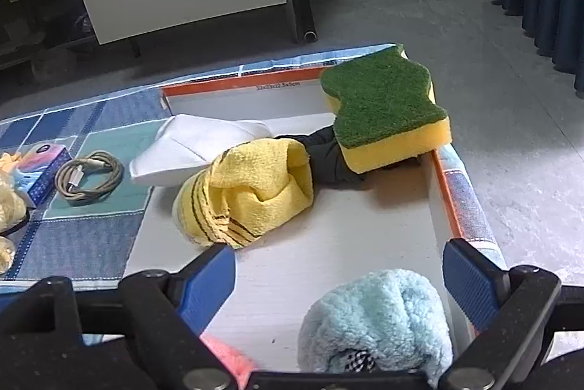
Tapping the green-and-yellow scouring sponge on its right edge sends it which way, toward the centre or away from the centre of the image?
Toward the centre
Suppose two grippers wait at opposite side edges of the image. Which one, right or left, has the longer reach to the blue checked cloth at pixel (84, 245)?
Right
